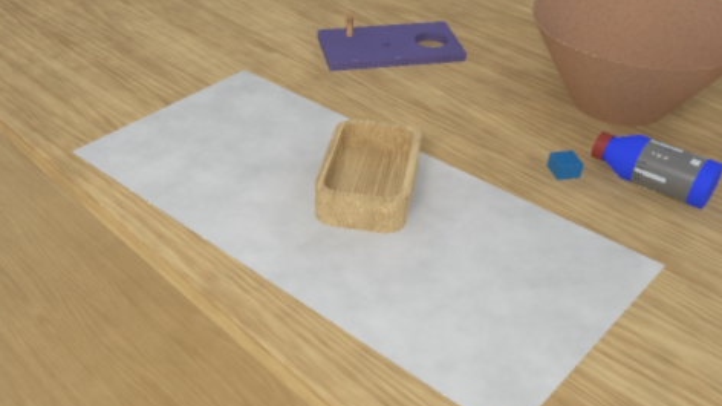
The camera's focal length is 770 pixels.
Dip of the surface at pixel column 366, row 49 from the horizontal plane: 0 deg
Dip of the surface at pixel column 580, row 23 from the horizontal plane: 57 deg
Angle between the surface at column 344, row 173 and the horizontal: 1 deg
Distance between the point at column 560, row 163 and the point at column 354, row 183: 0.23 m
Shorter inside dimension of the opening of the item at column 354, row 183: 0.08 m
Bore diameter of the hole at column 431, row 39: 0.05 m
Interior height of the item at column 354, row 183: 0.03 m
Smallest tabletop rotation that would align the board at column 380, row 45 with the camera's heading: 77 deg
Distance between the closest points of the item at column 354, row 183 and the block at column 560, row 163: 0.14 m
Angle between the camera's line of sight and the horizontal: 37 deg
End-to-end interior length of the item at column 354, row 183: 0.13 m
